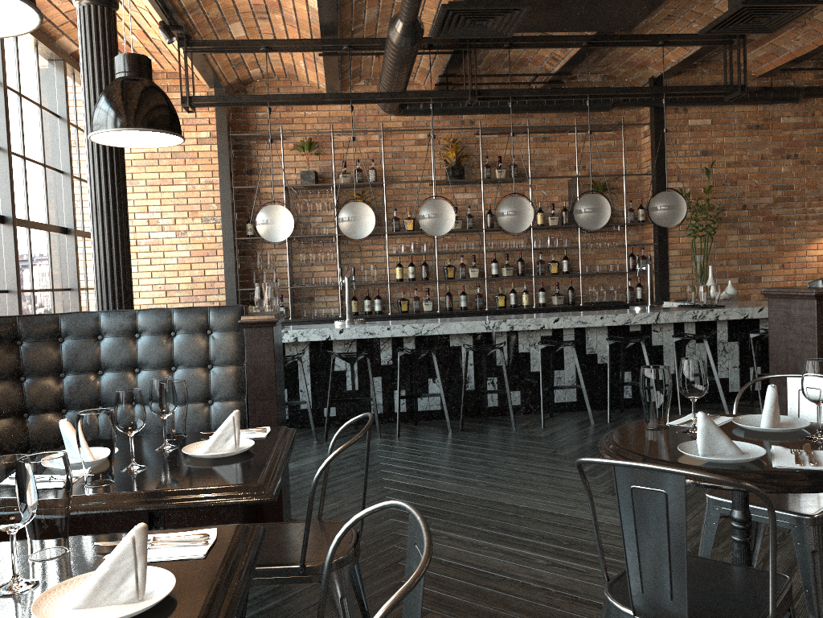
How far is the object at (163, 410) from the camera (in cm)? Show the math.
Edge pixels: (163, 379), (163, 452)
Physical span ≈ 25.0 cm
Apparent span = 452 − 379 = 73 px
Focal length ≈ 710 px
Distance = focal length × physical span / apparent span = 710 × 25.0 / 73 = 243.2 cm
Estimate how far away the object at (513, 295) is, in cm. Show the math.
Edge pixels: (512, 283), (513, 308)
Physical span ≈ 30.0 cm
Apparent span = √((513 − 512)² + (308 − 283)²) = 25 px
Distance = focal length × physical span / apparent span = 710 × 30.0 / 25 = 852.0 cm
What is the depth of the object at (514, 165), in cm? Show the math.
Edge pixels: (512, 155), (516, 178)
Physical span ≈ 28.0 cm
Apparent span = √((516 − 512)² + (178 − 155)²) = 23 px
Distance = focal length × physical span / apparent span = 710 × 28.0 / 23 = 864.3 cm
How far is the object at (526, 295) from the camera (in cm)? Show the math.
Edge pixels: (525, 284), (525, 308)
Physical span ≈ 28.4 cm
Apparent span = 308 − 284 = 24 px
Distance = focal length × physical span / apparent span = 710 × 28.4 / 24 = 840.2 cm
